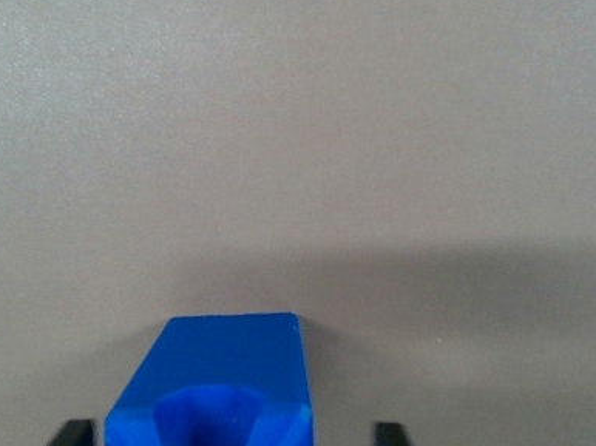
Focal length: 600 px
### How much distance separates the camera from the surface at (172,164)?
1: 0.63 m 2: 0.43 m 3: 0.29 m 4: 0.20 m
4: 0.20 m

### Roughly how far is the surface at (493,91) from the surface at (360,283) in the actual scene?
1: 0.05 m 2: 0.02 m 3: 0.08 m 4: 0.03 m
3: 0.08 m

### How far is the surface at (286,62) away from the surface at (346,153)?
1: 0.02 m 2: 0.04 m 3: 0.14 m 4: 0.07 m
2: 0.04 m

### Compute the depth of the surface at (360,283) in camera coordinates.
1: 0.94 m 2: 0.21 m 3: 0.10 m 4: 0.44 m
2: 0.21 m

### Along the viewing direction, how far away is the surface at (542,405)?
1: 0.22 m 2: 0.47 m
1: 0.22 m

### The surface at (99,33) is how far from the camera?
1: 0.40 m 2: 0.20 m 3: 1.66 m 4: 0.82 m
2: 0.20 m

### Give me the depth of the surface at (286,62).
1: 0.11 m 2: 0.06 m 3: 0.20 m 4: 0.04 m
3: 0.20 m

